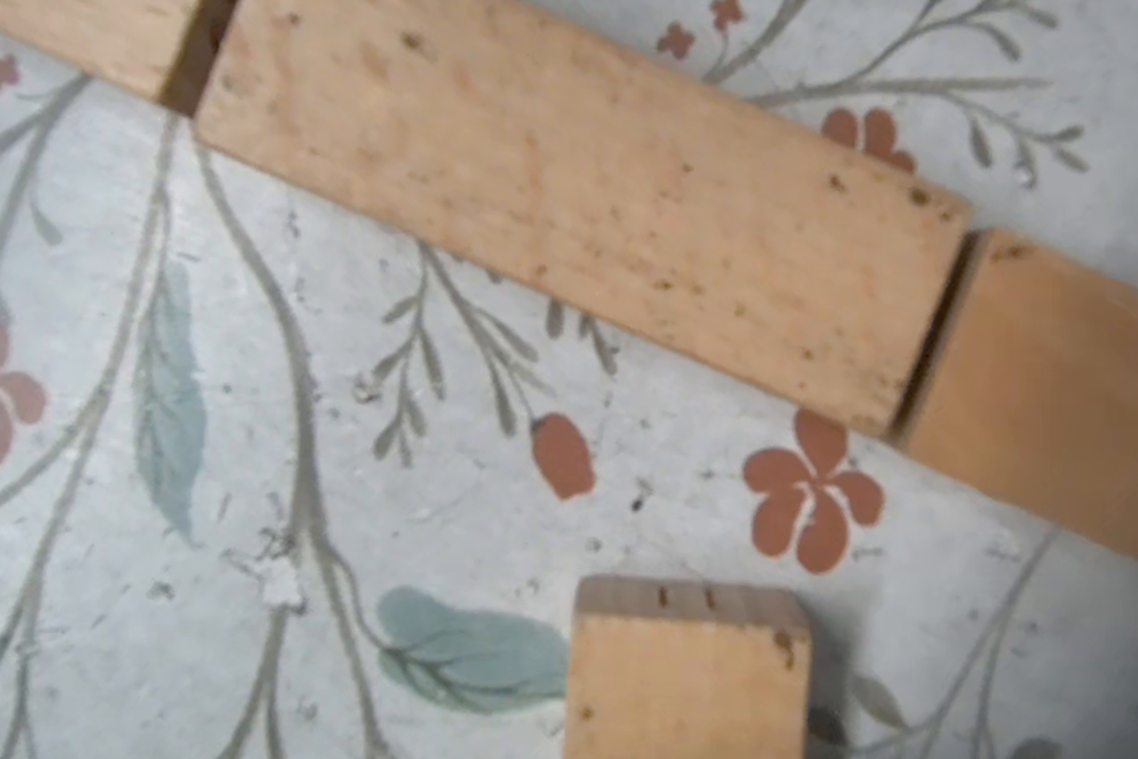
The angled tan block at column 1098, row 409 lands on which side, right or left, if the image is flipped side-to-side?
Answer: Left
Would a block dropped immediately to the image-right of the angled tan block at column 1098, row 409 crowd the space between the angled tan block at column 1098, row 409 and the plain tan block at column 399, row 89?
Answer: No
